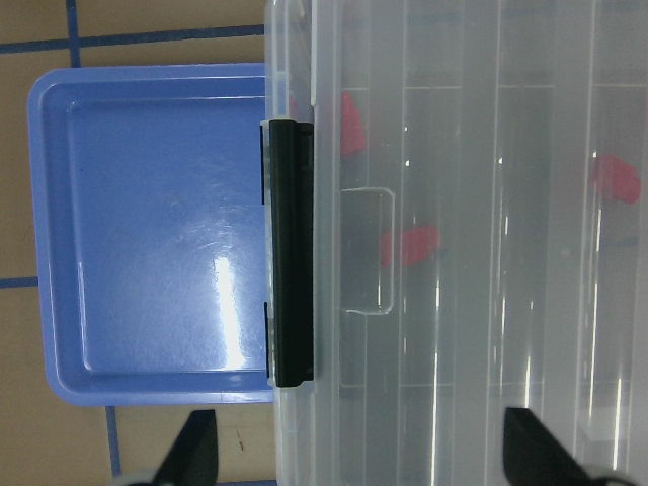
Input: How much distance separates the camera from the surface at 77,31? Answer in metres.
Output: 0.474 m.
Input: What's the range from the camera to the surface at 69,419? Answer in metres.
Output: 0.502 m.
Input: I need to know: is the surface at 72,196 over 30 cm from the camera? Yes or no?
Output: Yes.
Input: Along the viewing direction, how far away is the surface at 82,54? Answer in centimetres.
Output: 47.6 cm.
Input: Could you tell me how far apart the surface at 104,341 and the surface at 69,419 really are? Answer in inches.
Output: 3.8 in.
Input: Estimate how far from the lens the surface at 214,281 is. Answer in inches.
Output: 19.2 in.
